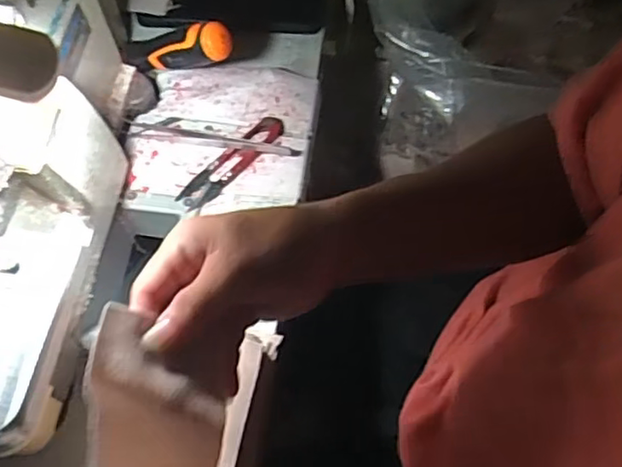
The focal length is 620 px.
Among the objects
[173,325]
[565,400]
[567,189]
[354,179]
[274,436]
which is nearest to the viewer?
[173,325]

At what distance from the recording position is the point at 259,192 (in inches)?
19.36

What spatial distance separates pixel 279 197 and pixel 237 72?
0.121 meters

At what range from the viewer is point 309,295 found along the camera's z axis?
1.076ft

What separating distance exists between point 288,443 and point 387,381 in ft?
0.336

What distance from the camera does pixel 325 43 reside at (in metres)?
0.557

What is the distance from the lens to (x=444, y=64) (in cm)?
49.8

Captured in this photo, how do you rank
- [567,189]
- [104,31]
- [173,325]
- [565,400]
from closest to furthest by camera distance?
1. [173,325]
2. [565,400]
3. [567,189]
4. [104,31]

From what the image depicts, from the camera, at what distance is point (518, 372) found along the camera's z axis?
39.0 cm

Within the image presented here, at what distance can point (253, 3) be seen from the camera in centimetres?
58.2

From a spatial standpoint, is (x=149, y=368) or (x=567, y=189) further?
(x=567, y=189)

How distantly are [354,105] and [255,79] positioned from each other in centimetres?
25.7

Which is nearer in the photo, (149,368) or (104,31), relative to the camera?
(149,368)

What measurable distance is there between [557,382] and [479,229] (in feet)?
0.310

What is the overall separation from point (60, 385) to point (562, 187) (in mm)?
333

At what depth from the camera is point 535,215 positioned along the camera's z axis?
37.1 cm

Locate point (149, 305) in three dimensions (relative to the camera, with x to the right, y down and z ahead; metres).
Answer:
(-0.078, 0.035, 0.301)

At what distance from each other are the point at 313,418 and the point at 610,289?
12.37 inches

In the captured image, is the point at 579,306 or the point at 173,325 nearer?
the point at 173,325

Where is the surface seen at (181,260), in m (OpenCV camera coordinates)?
(-0.063, 0.013, 0.302)

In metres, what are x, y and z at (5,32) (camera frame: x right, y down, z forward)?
(-0.130, -0.085, 0.266)

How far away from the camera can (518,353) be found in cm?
39.8

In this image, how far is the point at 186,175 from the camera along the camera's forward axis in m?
0.490
